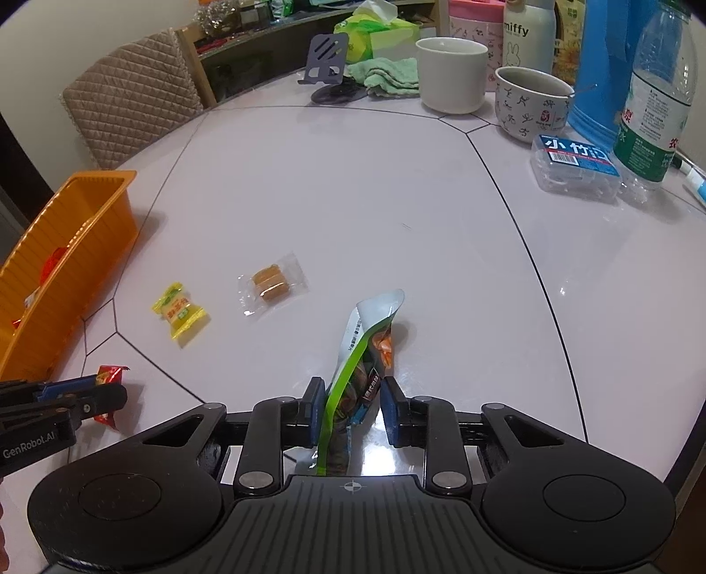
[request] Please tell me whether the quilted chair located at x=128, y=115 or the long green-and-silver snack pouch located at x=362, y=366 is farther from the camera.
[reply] quilted chair
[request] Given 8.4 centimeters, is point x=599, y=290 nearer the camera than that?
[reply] No
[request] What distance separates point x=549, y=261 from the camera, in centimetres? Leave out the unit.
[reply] 21
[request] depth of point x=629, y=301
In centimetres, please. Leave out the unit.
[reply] 18
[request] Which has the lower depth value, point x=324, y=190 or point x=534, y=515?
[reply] point x=534, y=515
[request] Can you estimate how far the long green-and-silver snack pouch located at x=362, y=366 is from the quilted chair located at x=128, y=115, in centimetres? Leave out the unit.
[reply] 115
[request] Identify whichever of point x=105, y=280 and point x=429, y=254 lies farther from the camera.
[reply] point x=105, y=280
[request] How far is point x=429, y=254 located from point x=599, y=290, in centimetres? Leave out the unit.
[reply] 13
